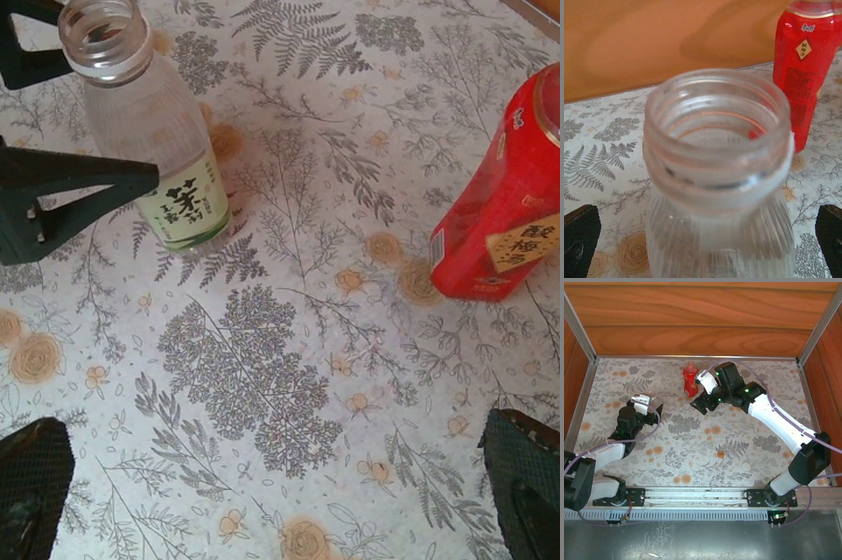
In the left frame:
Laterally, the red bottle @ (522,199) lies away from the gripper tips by 11.9 centimeters to the right.
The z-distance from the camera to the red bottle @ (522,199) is 21.4 centimeters.
